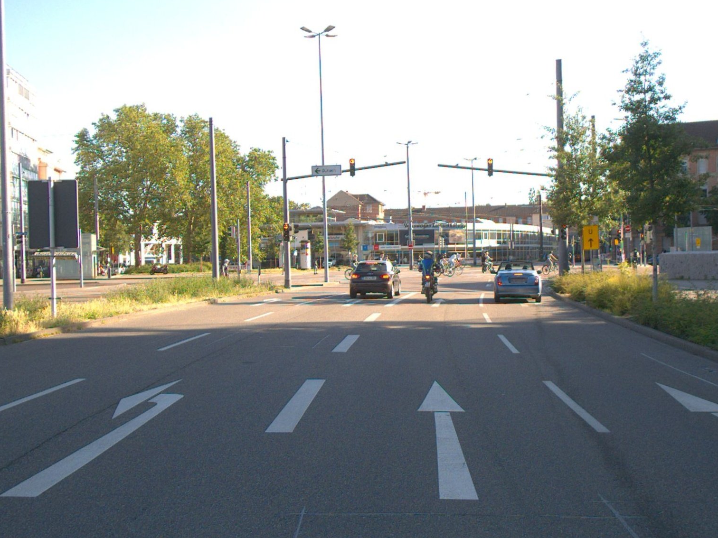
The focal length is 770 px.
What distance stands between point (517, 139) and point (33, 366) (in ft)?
103

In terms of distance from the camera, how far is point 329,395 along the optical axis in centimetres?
885

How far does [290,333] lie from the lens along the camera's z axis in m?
15.8

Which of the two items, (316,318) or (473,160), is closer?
(316,318)

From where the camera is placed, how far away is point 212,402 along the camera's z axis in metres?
8.46

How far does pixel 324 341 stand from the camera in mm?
14490

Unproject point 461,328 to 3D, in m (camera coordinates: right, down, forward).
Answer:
(2.32, 1.28, 17.19)

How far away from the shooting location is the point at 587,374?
10.4 meters

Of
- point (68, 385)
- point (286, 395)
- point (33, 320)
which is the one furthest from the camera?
point (33, 320)

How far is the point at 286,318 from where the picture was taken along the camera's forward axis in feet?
64.2

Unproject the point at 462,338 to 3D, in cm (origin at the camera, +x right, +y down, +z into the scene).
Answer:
(203, 131, 1506)

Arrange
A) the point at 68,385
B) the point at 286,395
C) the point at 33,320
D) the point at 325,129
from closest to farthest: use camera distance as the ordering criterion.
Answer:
the point at 286,395 → the point at 68,385 → the point at 33,320 → the point at 325,129

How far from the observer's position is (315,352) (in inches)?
508

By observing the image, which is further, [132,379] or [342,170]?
[342,170]

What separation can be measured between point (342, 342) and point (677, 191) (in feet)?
28.0

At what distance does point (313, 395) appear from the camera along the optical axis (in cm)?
878

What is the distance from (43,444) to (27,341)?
863cm

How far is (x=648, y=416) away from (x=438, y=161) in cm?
3471

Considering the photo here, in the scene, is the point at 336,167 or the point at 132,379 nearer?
the point at 132,379

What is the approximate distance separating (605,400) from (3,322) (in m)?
11.1

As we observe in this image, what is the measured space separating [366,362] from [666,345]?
5801 mm

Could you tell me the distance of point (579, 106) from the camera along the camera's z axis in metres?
29.4

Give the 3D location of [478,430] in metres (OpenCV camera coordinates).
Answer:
(1.10, 1.42, 7.05)
